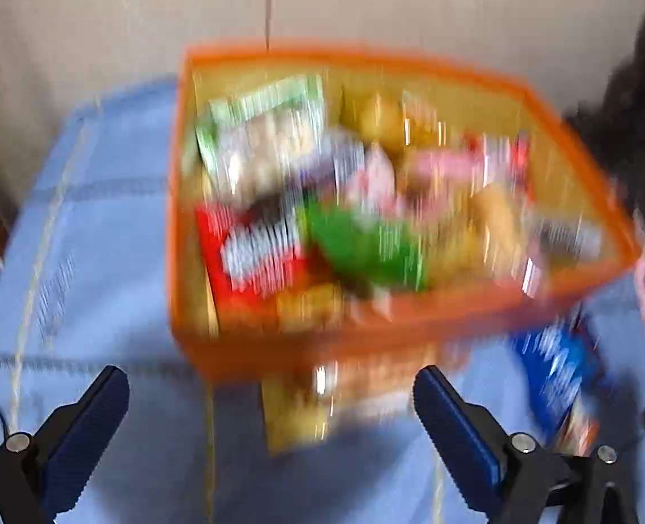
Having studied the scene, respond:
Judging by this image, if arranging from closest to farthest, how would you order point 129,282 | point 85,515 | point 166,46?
point 85,515
point 129,282
point 166,46

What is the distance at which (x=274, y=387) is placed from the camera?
0.705 ft

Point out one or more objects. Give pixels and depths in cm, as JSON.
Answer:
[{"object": "bin", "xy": [388, 330], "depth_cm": 14.8}]

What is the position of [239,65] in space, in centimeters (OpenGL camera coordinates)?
(-5.8, 15.1, -23.1)

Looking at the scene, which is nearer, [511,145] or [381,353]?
[381,353]

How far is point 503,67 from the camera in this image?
35.5cm

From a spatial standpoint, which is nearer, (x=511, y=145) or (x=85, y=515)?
(x=85, y=515)

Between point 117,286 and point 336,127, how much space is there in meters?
0.213

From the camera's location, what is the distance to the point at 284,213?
202 mm

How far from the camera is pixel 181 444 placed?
7.50 inches

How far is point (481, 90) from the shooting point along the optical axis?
29.4cm

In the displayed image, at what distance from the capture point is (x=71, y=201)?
0.852ft

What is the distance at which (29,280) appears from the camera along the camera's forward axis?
0.712 feet

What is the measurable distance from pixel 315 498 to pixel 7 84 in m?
0.548

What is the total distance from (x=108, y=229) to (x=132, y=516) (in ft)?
0.753

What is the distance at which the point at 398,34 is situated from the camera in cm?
32.2

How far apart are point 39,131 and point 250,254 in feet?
1.354

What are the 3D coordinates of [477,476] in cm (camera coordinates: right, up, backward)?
(3.9, -5.0, -6.6)
